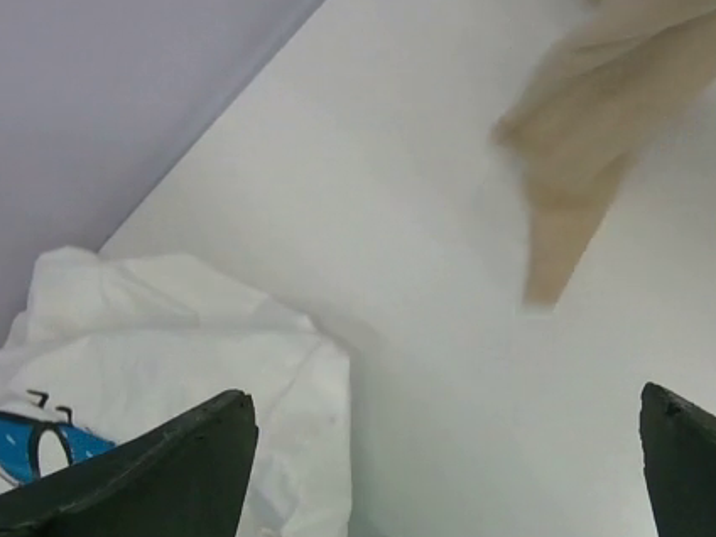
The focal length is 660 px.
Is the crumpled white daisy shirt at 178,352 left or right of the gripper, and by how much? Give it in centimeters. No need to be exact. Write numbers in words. left by twenty centimetres
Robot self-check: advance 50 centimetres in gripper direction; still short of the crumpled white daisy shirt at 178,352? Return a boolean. false
